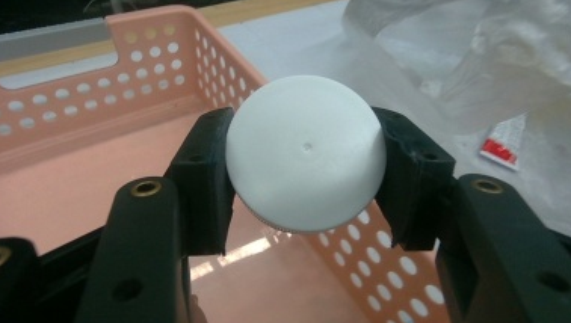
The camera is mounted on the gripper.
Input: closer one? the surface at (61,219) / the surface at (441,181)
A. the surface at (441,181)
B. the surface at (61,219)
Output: A
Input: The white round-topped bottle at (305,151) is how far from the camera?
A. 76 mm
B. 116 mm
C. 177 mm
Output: A
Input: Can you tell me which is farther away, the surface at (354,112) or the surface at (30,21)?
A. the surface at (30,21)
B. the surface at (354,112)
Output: A
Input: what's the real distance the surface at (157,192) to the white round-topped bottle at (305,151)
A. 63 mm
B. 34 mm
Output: B
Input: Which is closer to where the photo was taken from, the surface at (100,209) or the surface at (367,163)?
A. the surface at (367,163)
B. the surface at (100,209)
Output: A
